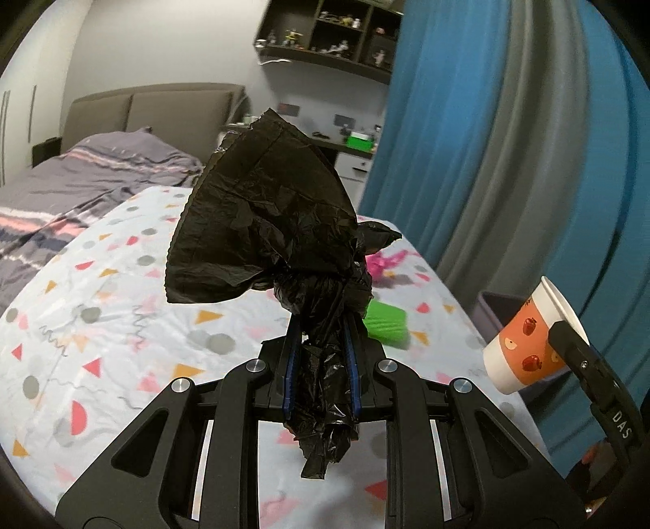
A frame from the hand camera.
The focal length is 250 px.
What's the camera depth reading for the point at 402,155? Answer: 102.6 cm.
Would the crumpled black plastic bag at 268,228 be more than 12 cm from the camera in this shot? Write 1 for yes and 0 for no. Answer: 0
How far away does the point at 259,199 sit from the point where this was shot? Answer: 7.6 cm.
what's the gap in depth from the point at 195,265 to the point at 165,140 Answer: 128.5 cm.
For this image, determine the depth of the point at 431,111. Answer: 80.1 cm.
Camera-to-point at 481,337 range? Answer: 35.2 cm.
